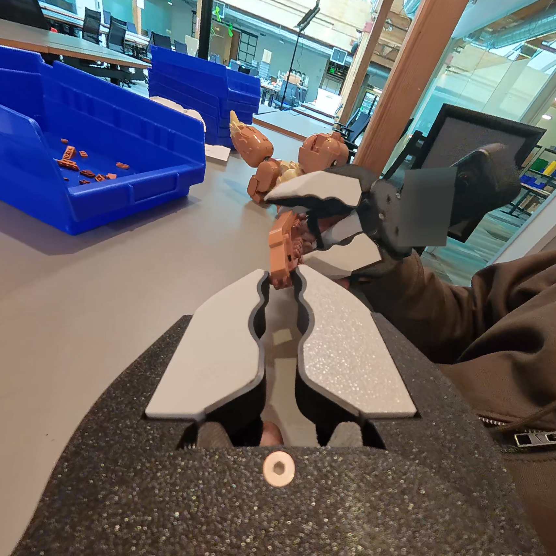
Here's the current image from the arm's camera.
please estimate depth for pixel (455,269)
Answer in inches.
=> Roughly 108.8 in.
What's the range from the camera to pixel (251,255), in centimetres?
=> I'd estimate 33.1 cm.
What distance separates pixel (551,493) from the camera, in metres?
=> Its depth is about 0.153 m.
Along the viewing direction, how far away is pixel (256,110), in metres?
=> It's about 0.980 m away.
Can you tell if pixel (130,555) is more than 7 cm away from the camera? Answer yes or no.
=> no
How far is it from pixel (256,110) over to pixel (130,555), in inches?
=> Roughly 44.9 in in a straight line.
